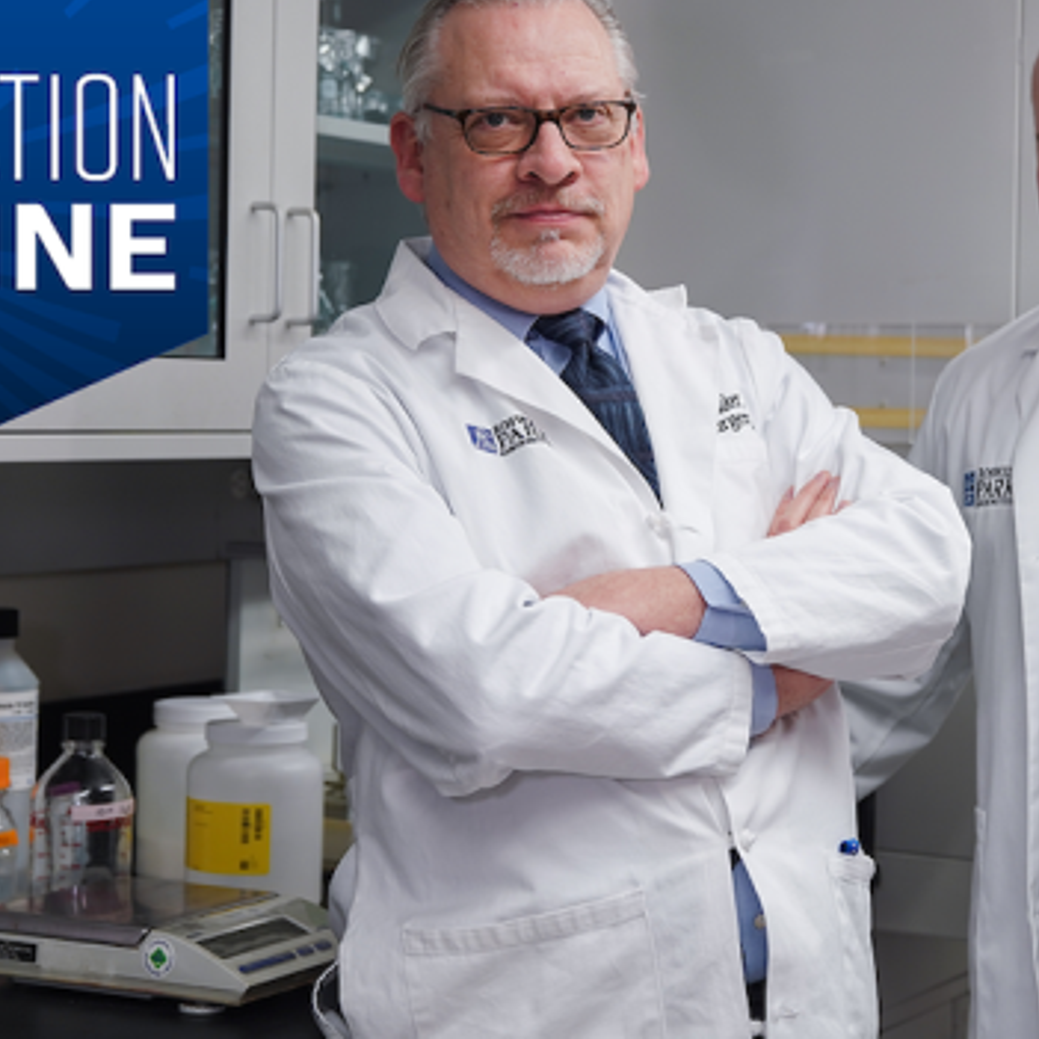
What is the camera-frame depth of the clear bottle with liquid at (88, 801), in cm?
190.5
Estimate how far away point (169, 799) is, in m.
1.969
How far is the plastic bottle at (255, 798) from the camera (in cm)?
187.2
